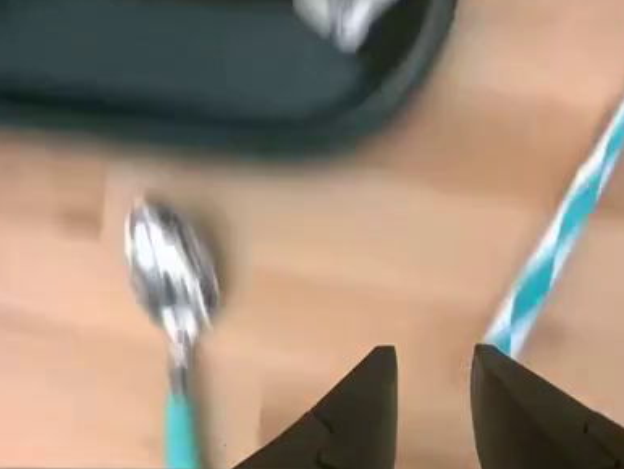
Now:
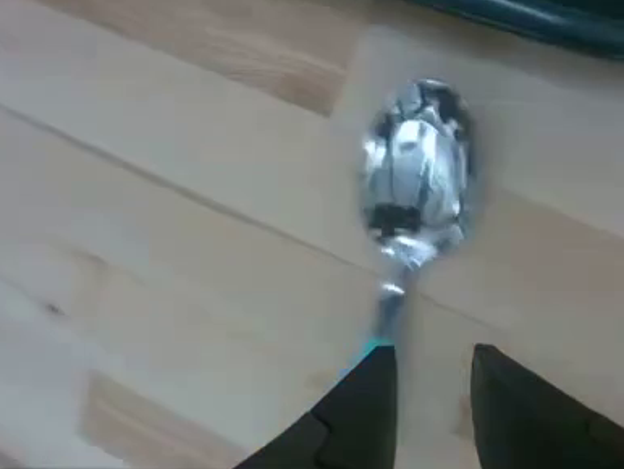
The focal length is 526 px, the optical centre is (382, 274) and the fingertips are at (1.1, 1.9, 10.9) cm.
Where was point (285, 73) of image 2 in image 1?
[60, 209]
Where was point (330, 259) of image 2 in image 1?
[127, 344]
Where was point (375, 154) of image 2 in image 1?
[137, 256]
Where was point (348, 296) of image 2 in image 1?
[148, 369]
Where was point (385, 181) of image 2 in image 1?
[146, 276]
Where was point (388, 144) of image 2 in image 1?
[148, 246]
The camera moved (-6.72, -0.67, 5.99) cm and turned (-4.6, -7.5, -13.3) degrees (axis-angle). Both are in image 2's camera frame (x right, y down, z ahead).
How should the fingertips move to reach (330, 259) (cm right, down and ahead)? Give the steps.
In image 1: (127, 344)
Lens distortion: small
Without the rotation = (127, 344) rotated by (4.6, 7.5, 13.3) degrees = (204, 250)
Shift in x = 204 - 330 = -126 px
Pixels from centre = 204 - 382 = -178 px
Depth = (focal length · move right - pixels from centre · move ahead) / shift = (526 · (-6.72) - (-178) · 5.99) / (-126) = (-3534.72 - (-1066.22)) / (-126) = -2468.5 / (-126) = 19.6 cm
Right of the camera = (x - centre x) · depth / focal length = (330 - 382) · 19.6 / 526 = -1.9 cm
Down from the camera = (y - centre y) · depth / focal length = (259 - 274) · 19.6 / 526 = -0.6 cm
From the fingertips = (right, down, depth) - fingertips = (-1.9, -0.6, 19.6) - (1.1, 1.9, 10.9) = (-3.0, -2.5, 8.7) cm
If I closed now, would that point be between the fingertips? no
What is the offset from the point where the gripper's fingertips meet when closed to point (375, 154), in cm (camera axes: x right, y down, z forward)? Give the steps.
In image 1: (137, 256)
Lens distortion: small
Without the rotation = (137, 256) rotated by (4.6, 7.5, 13.3) degrees = (229, 170)
Shift in x = 229 - 375 = -146 px
Pixels from centre = 229 - 382 = -153 px
Depth = (focal length · move right - pixels from centre · move ahead) / shift = (526 · (-6.72) - (-153) · 5.99) / (-146) = (-3534.72 - (-916.47)) / (-146) = -2618.25 / (-146) = 17.9 cm
Right of the camera = (x - centre x) · depth / focal length = (375 - 382) · 17.9 / 526 = -0.2 cm
Down from the camera = (y - centre y) · depth / focal length = (154 - 274) · 17.9 / 526 = -4.1 cm
From the fingertips = (right, down, depth) - fingertips = (-0.2, -4.1, 17.9) - (1.1, 1.9, 10.9) = (-1.3, -6.0, 7.0) cm
If I closed now, would that point be between the fingertips? no
